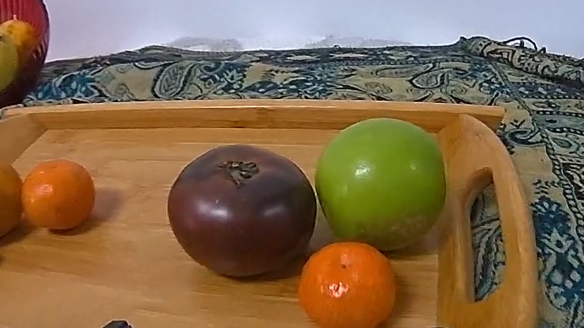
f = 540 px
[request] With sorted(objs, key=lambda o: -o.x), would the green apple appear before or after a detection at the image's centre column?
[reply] Before
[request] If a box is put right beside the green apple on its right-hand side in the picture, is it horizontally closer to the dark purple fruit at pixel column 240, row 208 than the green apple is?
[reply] No
